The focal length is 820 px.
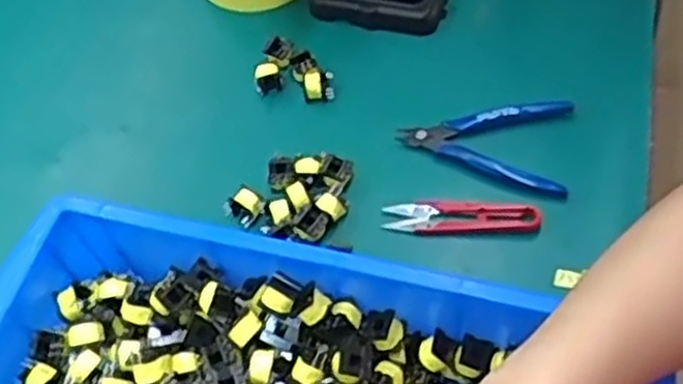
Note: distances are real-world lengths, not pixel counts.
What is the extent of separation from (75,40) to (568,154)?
41.4cm

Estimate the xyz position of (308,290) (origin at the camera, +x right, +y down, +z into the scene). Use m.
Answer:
(-0.018, 0.055, 0.460)

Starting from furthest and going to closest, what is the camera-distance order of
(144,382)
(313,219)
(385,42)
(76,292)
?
(385,42) → (313,219) → (76,292) → (144,382)

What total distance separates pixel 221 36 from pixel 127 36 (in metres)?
0.087

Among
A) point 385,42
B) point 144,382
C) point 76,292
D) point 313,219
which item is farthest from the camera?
point 385,42

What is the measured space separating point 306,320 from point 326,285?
0.074 feet

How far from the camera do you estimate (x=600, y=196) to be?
54.7 cm

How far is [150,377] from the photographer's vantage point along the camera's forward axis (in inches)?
17.17

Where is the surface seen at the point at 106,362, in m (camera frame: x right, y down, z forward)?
(-0.130, 0.094, 0.458)

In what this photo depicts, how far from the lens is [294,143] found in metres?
0.601

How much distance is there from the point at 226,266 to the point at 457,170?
0.591 ft

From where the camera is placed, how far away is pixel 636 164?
56.3 centimetres

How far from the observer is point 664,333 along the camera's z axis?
37.1 centimetres

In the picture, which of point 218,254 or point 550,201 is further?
point 550,201

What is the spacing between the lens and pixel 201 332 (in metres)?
0.460

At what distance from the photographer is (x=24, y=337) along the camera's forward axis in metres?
0.468

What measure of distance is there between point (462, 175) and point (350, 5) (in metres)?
0.166

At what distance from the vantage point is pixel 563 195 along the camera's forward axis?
543mm

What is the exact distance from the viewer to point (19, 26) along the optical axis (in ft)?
2.236

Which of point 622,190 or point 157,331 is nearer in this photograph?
point 157,331

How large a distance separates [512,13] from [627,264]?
0.316m

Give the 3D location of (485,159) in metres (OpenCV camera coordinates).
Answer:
(0.099, -0.022, 0.560)

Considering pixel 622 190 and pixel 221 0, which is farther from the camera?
pixel 221 0
